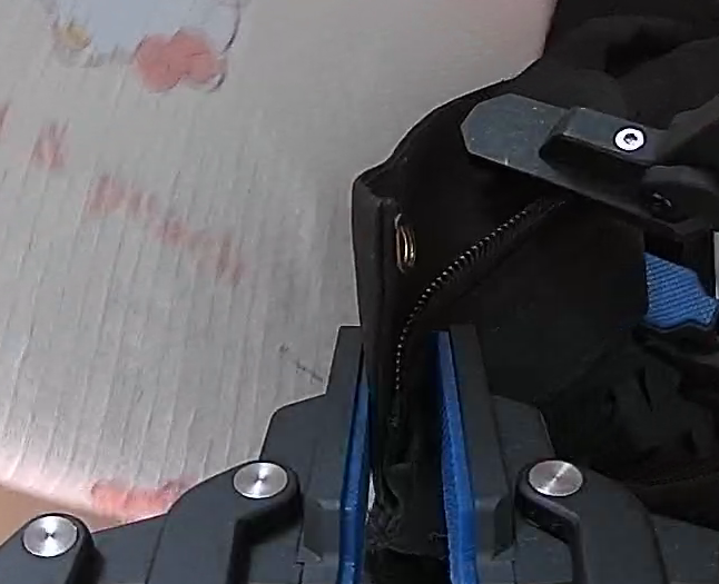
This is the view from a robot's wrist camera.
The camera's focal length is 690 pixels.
Can you tell how far the surface at (x=105, y=16) is from the camera? approx. 29.3 cm
Camera distance of the surface at (x=391, y=122)? approx. 39.7 cm
what depth is the surface at (x=189, y=16) at approx. 32.4 cm
